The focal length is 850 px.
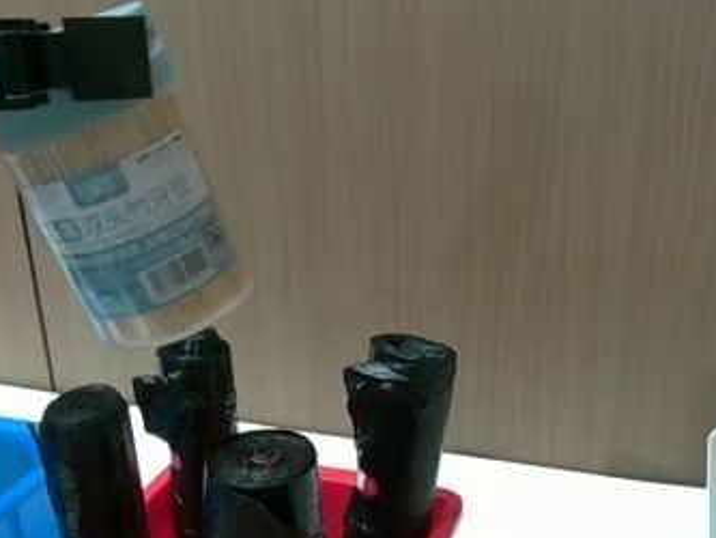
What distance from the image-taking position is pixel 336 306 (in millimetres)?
646

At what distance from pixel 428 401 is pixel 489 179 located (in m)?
0.211

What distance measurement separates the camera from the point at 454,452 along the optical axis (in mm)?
651

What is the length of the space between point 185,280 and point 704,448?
47.7 centimetres

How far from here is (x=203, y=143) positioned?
64.2cm

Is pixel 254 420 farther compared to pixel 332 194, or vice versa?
pixel 254 420

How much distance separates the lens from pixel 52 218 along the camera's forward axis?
21.5 cm

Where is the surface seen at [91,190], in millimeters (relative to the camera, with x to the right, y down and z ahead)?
(-65, -19, 209)

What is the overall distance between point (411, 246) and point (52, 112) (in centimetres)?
42.5

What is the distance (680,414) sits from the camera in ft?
1.908

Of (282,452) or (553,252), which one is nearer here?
(282,452)

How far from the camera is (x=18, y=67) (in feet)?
0.576

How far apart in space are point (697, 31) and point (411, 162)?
0.198 meters

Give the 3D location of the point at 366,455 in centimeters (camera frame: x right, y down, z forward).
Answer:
(0.5, 9.6, 43.2)

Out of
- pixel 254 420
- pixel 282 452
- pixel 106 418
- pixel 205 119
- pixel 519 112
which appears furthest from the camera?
pixel 254 420

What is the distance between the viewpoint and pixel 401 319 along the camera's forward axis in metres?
0.631

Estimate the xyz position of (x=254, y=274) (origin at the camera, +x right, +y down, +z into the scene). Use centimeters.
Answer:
(-7.9, 0.5, 66.0)

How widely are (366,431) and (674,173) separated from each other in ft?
0.869

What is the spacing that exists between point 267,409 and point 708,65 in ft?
1.364

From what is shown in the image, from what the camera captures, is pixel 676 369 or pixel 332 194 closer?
pixel 676 369

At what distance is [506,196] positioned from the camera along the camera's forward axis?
0.577m

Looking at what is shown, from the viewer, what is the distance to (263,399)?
2.276 feet

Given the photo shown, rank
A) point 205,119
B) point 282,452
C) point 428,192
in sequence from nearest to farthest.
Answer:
point 282,452 < point 428,192 < point 205,119
